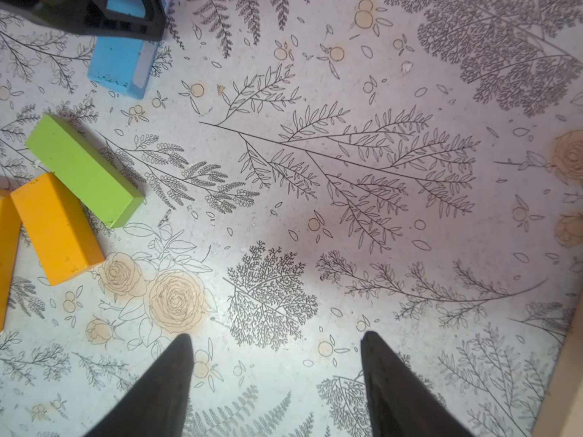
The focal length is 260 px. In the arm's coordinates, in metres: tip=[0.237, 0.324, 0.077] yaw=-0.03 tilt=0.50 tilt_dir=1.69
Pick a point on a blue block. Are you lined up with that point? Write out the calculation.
Blue block: at (119, 70)
Spot straight below the gripper: (285, 295)
Error right in the picture ~ -0.098 m
Error up in the picture ~ 0.124 m
Picture right, in the arm's axes = (cos(yaw), sin(yaw)) = (cos(-0.03), sin(-0.03)) = (1.000, -0.030)
Picture up, in the arm's axes = (-sin(yaw), cos(yaw)) = (0.030, 1.000)
Move = error right * picture right + error up * picture up = -0.098 * (1.000, -0.030) + 0.124 * (0.030, 1.000) = (-0.094, 0.127) m
Target = tip + move = (0.237, 0.324) + (-0.094, 0.127) = (0.143, 0.451) m
Length of the move = sqrt((-0.094)**2 + 0.127**2) = 0.158 m
Lined up (within 0.02 m)? 0.158 >= 0.02, so no
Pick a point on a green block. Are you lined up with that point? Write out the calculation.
Green block: at (111, 197)
Spot straight below the gripper: (285, 295)
Error right in the picture ~ -0.105 m
Error up in the picture ~ 0.056 m
Picture right, in the arm's axes = (cos(yaw), sin(yaw)) = (cos(-0.03), sin(-0.03)) = (1.000, -0.030)
Picture up, in the arm's axes = (-sin(yaw), cos(yaw)) = (0.030, 1.000)
Move = error right * picture right + error up * picture up = -0.105 * (1.000, -0.030) + 0.056 * (0.030, 1.000) = (-0.103, 0.059) m
Target = tip + move = (0.237, 0.324) + (-0.103, 0.059) = (0.134, 0.383) m
Length of the move = sqrt((-0.103)**2 + 0.059**2) = 0.119 m
Lined up (within 0.02 m)? 0.119 >= 0.02, so no
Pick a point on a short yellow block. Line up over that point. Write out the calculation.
Short yellow block: at (48, 206)
Spot straight below the gripper: (285, 295)
Error right in the picture ~ -0.145 m
Error up in the picture ~ 0.050 m
Picture right, in the arm's axes = (cos(yaw), sin(yaw)) = (cos(-0.03), sin(-0.03)) = (1.000, -0.030)
Picture up, in the arm's axes = (-sin(yaw), cos(yaw)) = (0.030, 1.000)
Move = error right * picture right + error up * picture up = -0.145 * (1.000, -0.030) + 0.050 * (0.030, 1.000) = (-0.143, 0.054) m
Target = tip + move = (0.237, 0.324) + (-0.143, 0.054) = (0.094, 0.378) m
Length of the move = sqrt((-0.143)**2 + 0.054**2) = 0.153 m
Lined up to begin with (within 0.02 m)? 0.153 >= 0.02, so no
